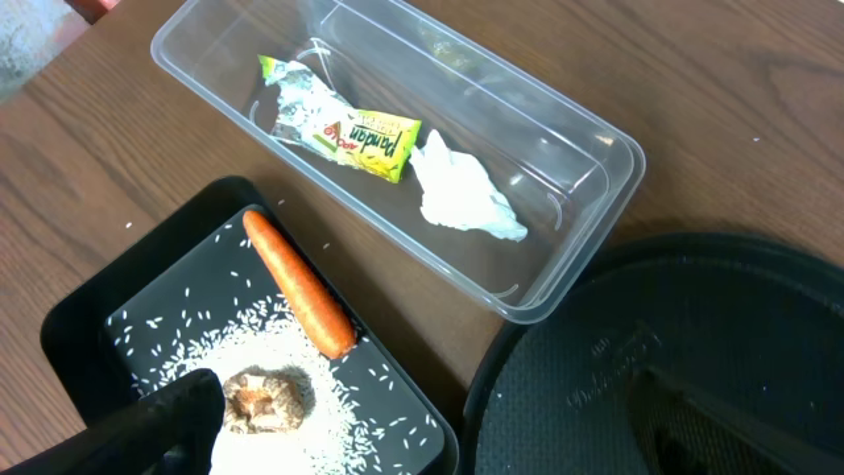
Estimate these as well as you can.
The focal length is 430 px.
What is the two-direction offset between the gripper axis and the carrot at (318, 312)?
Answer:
left: 0.076m, down: 0.111m
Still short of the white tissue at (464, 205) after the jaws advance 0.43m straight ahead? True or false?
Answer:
false
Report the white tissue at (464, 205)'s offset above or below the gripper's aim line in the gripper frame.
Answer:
down: 0.044m
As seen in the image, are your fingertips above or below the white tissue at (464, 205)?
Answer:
below
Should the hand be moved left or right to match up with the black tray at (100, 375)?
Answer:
left
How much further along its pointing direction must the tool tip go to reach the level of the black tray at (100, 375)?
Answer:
0.172m
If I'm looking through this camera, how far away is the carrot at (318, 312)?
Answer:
0.307m
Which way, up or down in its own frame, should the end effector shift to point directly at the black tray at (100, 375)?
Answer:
down
